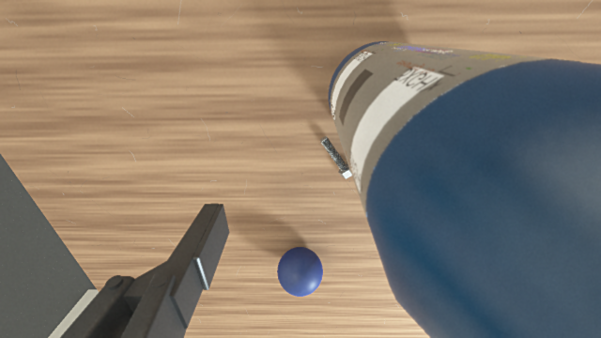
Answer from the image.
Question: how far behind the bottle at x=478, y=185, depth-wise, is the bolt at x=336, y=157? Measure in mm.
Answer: 136 mm.

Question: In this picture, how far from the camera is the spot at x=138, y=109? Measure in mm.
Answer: 159 mm.

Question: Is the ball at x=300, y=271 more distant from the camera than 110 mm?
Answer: Yes.

